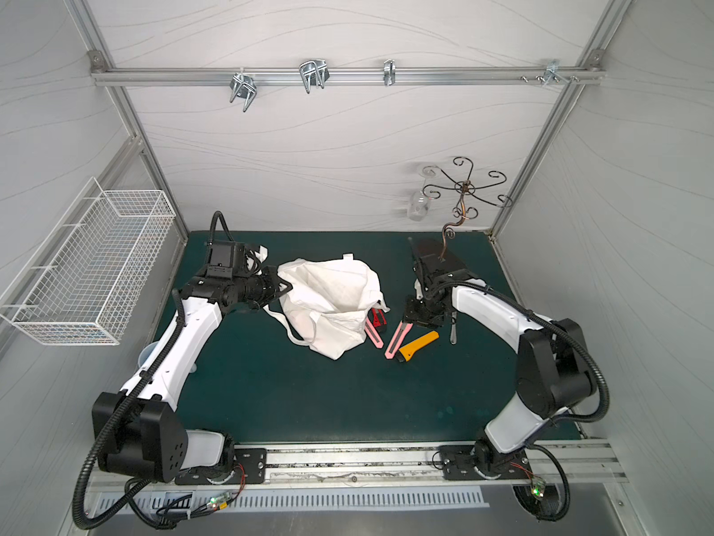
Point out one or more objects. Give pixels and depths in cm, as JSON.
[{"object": "small glass jar", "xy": [421, 202], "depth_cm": 100.6}, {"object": "dark metal jewelry stand", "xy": [462, 185], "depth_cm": 90.8}, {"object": "small metal ring hook", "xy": [389, 81], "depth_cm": 80.0}, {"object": "aluminium top rail", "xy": [582, 74], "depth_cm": 80.4}]
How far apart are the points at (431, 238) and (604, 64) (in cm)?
59.4
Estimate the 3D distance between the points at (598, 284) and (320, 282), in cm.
71.9
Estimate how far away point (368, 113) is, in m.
0.919
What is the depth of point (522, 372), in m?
0.498
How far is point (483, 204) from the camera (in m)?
0.872
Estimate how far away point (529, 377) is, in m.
0.489
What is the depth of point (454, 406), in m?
0.843
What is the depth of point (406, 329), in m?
0.972
